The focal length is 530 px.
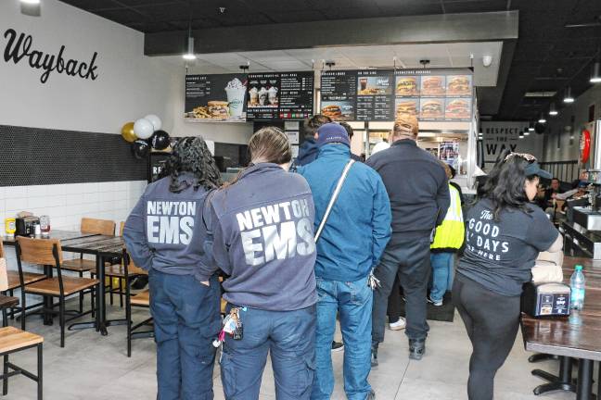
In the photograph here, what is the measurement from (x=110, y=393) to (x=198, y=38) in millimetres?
4795

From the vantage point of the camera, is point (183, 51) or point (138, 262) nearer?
point (138, 262)

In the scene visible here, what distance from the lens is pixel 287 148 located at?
7.75ft

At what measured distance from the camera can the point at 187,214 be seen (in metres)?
2.78

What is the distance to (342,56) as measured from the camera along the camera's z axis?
23.1ft

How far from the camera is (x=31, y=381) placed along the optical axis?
12.0ft

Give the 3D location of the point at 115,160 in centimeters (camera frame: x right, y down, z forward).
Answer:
(-231, -49, 661)

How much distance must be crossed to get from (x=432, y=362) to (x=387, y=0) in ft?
12.1

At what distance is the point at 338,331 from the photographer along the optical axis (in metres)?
4.74

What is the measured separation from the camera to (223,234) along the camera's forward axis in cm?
219

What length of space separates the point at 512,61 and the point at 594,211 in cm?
468

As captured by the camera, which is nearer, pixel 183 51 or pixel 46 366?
pixel 46 366

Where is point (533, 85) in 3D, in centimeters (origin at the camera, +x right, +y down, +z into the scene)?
(533, -262, 1209)

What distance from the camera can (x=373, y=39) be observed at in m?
6.20

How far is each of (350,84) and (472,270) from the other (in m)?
4.84

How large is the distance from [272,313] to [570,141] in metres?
15.7

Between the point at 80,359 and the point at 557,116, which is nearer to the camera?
the point at 80,359

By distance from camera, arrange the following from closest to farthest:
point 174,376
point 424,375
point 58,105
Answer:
point 174,376 < point 424,375 < point 58,105

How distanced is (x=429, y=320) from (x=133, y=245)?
3129mm

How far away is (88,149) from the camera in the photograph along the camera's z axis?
6152mm

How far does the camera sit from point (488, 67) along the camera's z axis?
7.38 metres

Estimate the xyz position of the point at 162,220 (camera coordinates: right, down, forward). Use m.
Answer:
(-0.73, 0.11, 2.80)

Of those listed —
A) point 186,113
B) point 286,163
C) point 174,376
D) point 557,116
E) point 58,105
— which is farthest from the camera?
point 557,116
